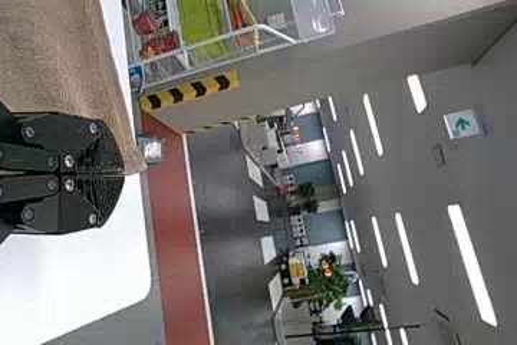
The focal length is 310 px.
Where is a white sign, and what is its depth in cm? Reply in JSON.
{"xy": [461, 122], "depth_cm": 266.7}
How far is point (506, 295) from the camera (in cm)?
286.7
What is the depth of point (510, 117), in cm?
232.2
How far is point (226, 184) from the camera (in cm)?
465.7
